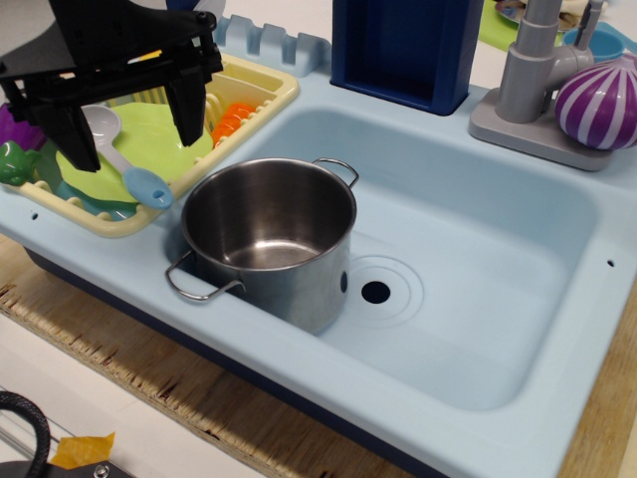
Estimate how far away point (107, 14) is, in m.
0.249
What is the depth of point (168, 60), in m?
0.293
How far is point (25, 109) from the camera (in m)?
0.277
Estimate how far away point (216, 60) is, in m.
0.298
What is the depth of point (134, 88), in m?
0.292
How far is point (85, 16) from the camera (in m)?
0.246
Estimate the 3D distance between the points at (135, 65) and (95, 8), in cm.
4.7
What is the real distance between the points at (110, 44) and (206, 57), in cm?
4.9
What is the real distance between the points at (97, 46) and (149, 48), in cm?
2.3
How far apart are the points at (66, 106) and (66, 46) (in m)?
0.028
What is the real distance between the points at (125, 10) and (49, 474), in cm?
20.1
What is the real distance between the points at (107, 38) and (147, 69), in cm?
3.3
